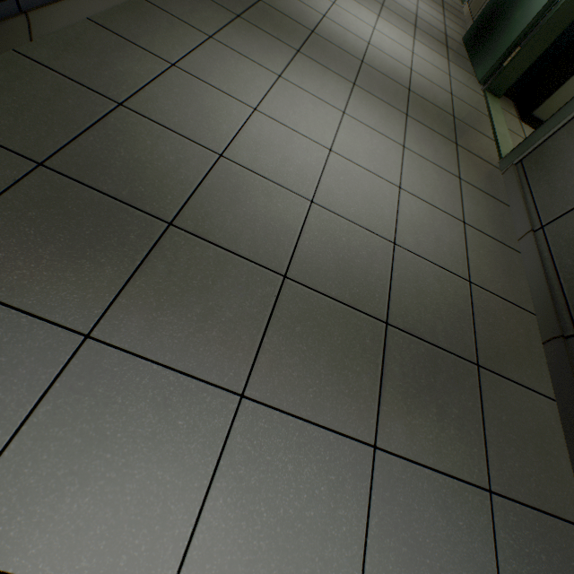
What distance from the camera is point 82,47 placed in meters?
1.42

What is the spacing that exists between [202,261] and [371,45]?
3123 millimetres

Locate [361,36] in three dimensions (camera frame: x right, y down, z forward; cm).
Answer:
(75, -251, 288)

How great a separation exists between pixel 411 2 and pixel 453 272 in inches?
199

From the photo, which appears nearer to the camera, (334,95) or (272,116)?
(272,116)

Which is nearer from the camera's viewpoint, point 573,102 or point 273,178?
point 273,178

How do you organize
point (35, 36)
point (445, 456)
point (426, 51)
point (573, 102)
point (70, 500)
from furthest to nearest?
point (426, 51) → point (573, 102) → point (35, 36) → point (445, 456) → point (70, 500)

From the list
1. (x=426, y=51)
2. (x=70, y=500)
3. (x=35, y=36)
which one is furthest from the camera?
(x=426, y=51)

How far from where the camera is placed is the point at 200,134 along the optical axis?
1.42m

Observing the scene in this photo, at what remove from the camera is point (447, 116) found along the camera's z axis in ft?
8.75

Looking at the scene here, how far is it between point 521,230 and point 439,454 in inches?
70.1

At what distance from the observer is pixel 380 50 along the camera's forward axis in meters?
2.87

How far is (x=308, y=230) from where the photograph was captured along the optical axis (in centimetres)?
138

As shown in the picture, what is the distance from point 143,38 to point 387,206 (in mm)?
1697

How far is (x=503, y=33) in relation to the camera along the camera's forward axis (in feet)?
10.7

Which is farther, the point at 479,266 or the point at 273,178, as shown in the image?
the point at 479,266

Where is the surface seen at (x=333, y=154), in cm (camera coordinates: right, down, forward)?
(28, -80, 174)

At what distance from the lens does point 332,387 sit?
41.2 inches

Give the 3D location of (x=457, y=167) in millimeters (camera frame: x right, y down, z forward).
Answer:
(1337, -937, 2246)

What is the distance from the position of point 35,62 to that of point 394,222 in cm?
188

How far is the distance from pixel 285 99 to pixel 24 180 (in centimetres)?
149

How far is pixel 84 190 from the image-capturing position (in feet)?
3.52

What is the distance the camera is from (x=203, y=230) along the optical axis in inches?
46.1
